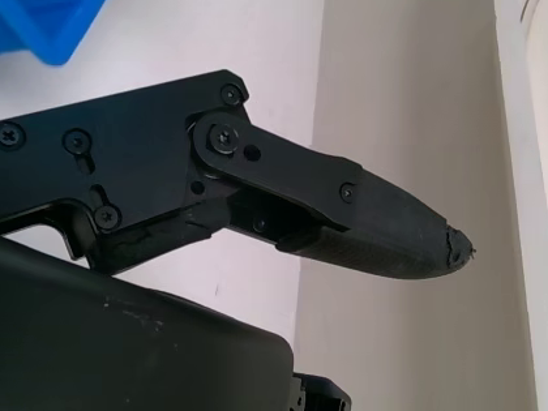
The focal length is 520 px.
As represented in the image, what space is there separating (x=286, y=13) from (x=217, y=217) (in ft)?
1.67

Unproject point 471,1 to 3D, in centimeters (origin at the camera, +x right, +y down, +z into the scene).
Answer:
(22.5, -23.2, 58.9)

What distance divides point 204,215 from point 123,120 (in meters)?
0.02

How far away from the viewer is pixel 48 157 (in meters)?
0.07

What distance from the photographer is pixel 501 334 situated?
43.1cm

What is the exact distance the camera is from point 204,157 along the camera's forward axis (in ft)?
0.28

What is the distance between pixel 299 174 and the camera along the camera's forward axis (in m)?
0.09

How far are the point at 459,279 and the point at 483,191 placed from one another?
0.09 metres

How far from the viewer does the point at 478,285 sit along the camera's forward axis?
455mm

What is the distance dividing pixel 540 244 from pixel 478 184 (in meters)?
0.15

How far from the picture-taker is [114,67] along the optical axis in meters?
0.30

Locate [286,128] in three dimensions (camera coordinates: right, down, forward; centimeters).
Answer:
(1.2, -7.9, 52.8)

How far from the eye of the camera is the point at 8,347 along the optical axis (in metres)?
0.05

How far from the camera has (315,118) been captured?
0.61m

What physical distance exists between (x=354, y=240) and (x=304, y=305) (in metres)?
0.43

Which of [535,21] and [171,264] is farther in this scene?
[535,21]

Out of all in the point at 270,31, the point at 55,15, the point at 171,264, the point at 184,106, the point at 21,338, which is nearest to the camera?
the point at 21,338

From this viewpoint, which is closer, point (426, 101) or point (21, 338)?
point (21, 338)

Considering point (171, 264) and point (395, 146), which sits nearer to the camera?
point (171, 264)

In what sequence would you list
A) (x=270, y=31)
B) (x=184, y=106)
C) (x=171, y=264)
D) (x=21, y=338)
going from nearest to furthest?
(x=21, y=338) → (x=184, y=106) → (x=171, y=264) → (x=270, y=31)

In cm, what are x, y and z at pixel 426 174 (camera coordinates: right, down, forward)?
(15.2, -3.1, 52.0)

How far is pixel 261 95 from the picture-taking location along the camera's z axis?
1.576 ft
